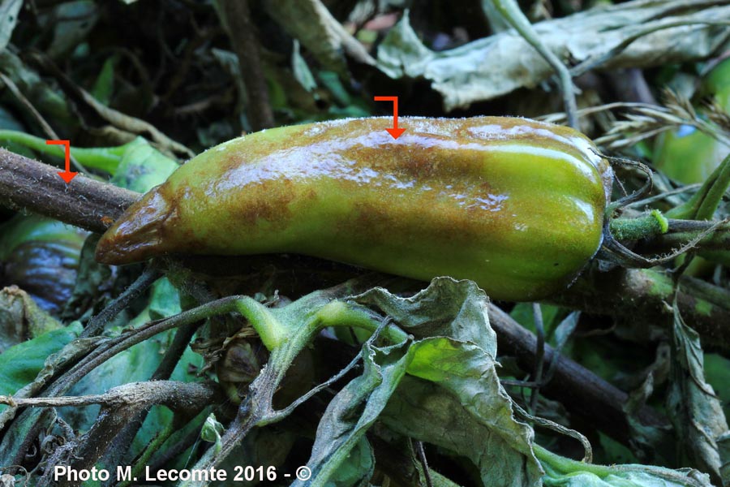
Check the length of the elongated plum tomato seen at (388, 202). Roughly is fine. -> 5 inches
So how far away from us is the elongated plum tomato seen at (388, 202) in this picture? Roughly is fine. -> 10 inches
